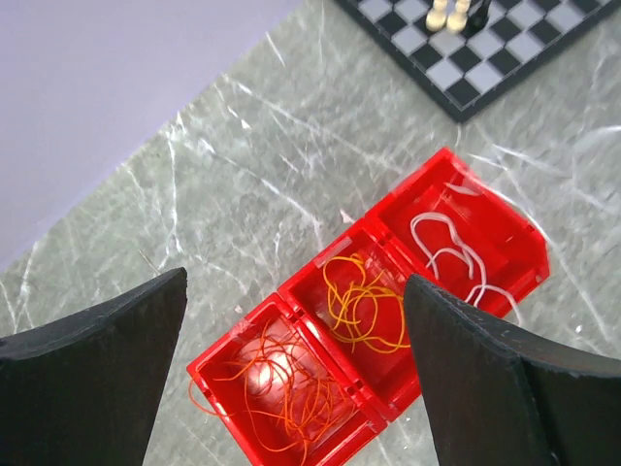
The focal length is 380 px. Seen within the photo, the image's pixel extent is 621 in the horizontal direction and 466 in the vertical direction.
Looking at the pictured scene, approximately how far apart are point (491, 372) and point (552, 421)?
0.018m

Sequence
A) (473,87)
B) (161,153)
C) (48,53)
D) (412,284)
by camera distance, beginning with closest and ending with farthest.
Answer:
(412,284), (48,53), (473,87), (161,153)

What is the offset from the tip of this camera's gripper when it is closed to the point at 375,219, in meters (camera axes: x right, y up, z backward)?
(0.076, 0.034, -0.251)

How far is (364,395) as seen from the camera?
1.191ft

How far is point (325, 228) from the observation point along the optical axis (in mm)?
486

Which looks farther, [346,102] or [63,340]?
[346,102]

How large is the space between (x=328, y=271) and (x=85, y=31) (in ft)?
1.168

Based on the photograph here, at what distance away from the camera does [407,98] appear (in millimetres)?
519

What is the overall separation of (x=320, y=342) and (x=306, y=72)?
1.241ft

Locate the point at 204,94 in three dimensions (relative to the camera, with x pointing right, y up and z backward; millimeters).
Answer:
(-153, 205, -550)

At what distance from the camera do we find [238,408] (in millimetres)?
389

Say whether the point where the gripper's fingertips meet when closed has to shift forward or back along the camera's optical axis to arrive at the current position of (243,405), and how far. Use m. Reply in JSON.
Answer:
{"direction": "forward", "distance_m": 0.251}

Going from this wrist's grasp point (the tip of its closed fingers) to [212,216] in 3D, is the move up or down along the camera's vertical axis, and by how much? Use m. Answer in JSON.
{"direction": "up", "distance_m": 0.042}

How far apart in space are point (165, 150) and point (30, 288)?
25.8 centimetres

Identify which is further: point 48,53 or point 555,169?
point 555,169

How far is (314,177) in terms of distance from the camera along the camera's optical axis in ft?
1.653

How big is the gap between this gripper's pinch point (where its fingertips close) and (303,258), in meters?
0.330

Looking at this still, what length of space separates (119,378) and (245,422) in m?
0.322

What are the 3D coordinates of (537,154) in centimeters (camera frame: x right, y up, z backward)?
(29.3, 10.3, -48.4)

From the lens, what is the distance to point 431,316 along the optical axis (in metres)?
0.115

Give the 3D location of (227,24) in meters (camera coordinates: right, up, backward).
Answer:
(-0.110, 0.285, -0.509)

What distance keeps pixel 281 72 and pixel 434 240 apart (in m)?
0.319

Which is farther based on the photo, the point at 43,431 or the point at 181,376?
the point at 181,376

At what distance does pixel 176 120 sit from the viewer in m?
0.544

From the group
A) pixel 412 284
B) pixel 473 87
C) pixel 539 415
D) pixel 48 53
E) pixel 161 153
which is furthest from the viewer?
pixel 161 153

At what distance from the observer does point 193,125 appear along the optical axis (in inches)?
21.23

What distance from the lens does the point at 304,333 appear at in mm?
383
